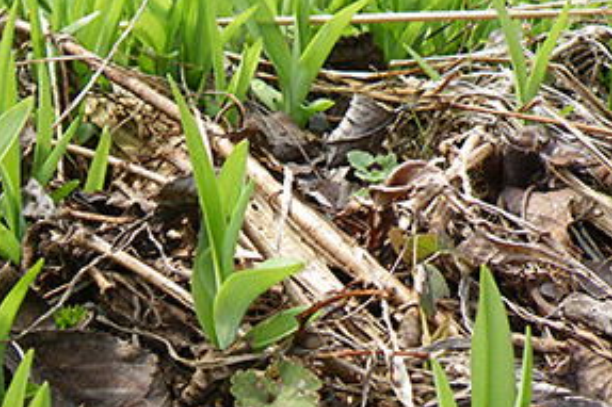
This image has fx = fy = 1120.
The distance from the camera to the thin dry stick at (265, 186) is 0.727 metres.
